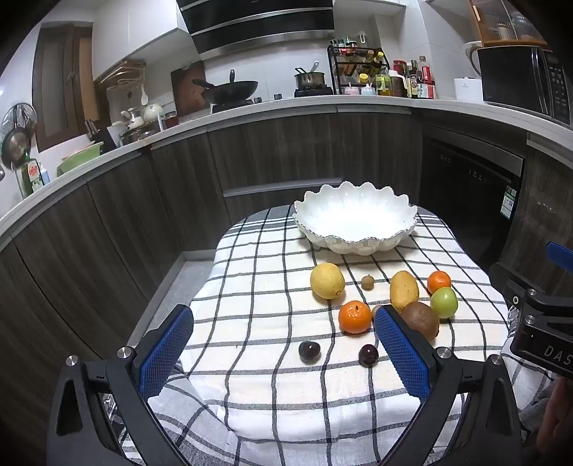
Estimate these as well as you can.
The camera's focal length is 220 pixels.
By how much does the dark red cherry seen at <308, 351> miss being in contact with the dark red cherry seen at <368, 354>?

5.0 cm.

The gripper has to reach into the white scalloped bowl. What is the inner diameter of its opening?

27.1 cm.

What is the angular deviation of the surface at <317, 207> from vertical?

42 deg.

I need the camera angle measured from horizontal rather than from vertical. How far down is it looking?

30 deg.

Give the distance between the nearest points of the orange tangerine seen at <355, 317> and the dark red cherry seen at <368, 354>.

2.8 cm.

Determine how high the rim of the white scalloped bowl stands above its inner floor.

6.1 cm.

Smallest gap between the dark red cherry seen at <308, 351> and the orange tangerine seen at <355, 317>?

4.2 cm.

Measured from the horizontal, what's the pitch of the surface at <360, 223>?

2 deg.

